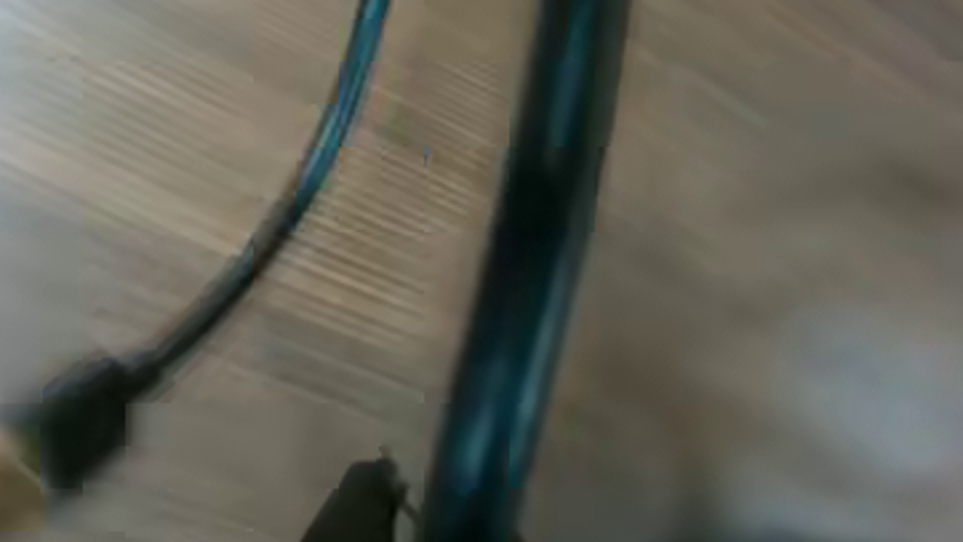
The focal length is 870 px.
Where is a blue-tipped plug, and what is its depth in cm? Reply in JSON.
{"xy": [17, 476], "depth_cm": 21.4}
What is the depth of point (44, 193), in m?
0.207
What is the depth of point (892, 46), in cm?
25.4
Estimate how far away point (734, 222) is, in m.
0.250
